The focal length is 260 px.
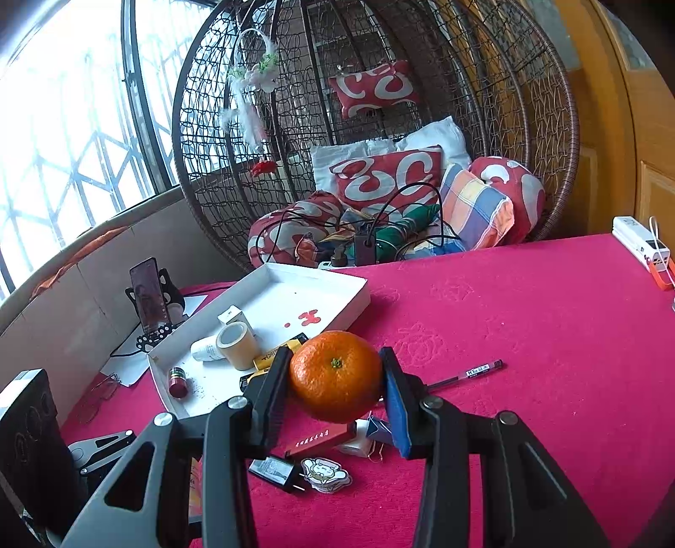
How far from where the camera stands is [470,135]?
0.69m

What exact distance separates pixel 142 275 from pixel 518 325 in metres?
0.64

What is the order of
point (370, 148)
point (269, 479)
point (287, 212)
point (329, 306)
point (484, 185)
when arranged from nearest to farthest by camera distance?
point (269, 479), point (329, 306), point (484, 185), point (287, 212), point (370, 148)

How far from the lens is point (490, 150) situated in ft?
2.08

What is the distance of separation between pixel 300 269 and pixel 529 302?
0.37 metres

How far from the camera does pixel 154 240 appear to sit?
1.985ft

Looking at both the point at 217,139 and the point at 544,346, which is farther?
the point at 217,139

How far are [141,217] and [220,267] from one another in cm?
33.9

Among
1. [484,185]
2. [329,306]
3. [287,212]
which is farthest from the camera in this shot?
[287,212]

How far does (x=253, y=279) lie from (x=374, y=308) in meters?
0.26

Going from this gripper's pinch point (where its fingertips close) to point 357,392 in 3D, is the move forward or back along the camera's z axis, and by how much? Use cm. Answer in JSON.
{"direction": "back", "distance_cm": 3.8}

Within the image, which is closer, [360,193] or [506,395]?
[506,395]

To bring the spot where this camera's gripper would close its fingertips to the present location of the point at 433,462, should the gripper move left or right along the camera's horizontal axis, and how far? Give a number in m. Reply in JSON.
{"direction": "right", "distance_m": 0.024}

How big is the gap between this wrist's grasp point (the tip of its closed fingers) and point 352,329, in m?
0.22

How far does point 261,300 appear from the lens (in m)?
0.47

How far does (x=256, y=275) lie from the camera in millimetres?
504

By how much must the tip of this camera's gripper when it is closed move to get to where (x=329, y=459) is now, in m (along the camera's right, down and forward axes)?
(-0.006, 0.122, 0.068)

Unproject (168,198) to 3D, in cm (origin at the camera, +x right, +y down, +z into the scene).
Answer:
(-53.0, -27.3, 67.0)

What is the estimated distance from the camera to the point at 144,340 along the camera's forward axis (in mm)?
391

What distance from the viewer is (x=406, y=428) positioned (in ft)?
0.22

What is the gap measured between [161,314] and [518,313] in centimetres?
58.6

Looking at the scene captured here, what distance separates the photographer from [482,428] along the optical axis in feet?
0.21

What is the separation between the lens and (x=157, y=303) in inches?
16.61

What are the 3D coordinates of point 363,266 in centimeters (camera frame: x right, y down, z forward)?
(5.1, -3.3, 48.3)

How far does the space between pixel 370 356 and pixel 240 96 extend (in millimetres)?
744

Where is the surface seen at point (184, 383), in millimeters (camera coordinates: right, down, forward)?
(-213, 139, 302)

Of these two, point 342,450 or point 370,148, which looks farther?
point 370,148
